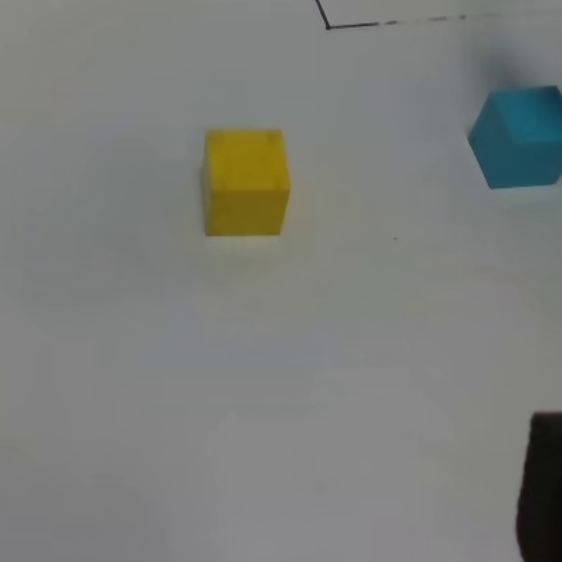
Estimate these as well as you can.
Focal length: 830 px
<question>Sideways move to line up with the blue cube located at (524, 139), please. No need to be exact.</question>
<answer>Maybe 153 millimetres to the right.</answer>
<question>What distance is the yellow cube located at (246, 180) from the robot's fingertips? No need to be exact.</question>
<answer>294 millimetres away.</answer>
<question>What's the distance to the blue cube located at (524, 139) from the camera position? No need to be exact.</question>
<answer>It's about 447 millimetres away.</answer>
